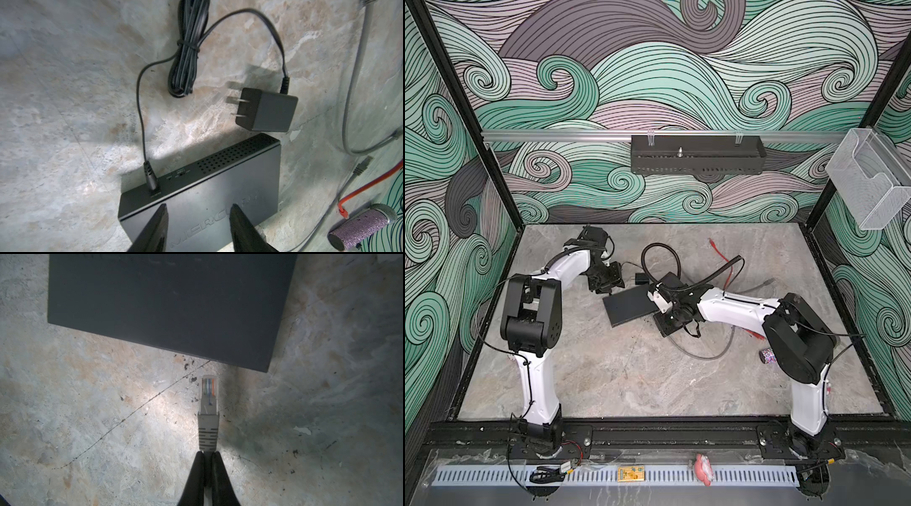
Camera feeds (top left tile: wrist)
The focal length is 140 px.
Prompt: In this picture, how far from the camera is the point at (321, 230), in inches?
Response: around 13 in

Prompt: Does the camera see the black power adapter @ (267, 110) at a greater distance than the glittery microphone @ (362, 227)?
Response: no

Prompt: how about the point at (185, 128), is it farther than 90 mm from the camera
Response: yes

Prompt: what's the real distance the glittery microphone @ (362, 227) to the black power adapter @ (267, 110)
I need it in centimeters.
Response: around 50 cm

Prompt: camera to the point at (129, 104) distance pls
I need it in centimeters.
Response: around 11 cm

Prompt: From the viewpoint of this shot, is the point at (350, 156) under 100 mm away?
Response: no

